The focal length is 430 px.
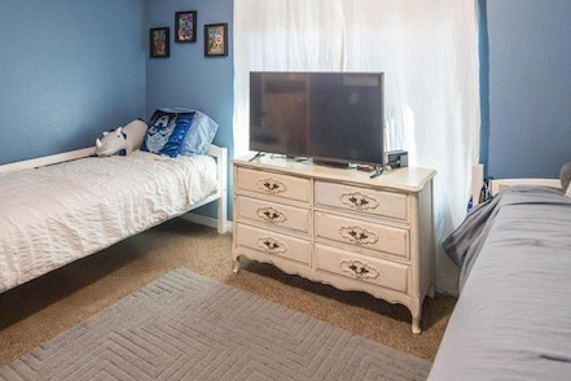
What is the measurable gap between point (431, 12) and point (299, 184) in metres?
1.29

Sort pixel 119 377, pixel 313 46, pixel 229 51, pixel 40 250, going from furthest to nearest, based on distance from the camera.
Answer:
1. pixel 229 51
2. pixel 313 46
3. pixel 40 250
4. pixel 119 377

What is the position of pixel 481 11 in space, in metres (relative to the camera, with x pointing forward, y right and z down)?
(2.43, 1.13, -1.03)

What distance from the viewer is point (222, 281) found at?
2934 millimetres

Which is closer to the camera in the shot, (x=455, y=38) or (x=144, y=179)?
(x=455, y=38)

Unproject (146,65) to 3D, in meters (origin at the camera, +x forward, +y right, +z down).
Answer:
(4.18, -1.32, -1.20)

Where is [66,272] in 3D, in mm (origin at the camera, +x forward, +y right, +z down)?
(3074, -1532, 578)

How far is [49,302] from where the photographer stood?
105 inches

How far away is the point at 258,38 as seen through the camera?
129 inches

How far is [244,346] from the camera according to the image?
2.21 m

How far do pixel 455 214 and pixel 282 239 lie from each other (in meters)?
1.10

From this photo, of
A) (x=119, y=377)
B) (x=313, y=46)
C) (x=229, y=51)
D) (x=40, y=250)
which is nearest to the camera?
(x=119, y=377)

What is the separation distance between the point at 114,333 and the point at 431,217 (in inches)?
76.3

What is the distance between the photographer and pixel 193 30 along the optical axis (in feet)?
12.4

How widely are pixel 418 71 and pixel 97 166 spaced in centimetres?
236

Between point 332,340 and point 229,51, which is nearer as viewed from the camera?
point 332,340

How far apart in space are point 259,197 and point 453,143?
127cm

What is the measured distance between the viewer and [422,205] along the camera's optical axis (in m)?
2.38

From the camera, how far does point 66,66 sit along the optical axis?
3543 millimetres

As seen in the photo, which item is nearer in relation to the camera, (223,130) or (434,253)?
(434,253)

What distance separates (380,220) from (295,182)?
0.59 metres

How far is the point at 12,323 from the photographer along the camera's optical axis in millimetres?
2458

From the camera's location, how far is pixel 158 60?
4090mm
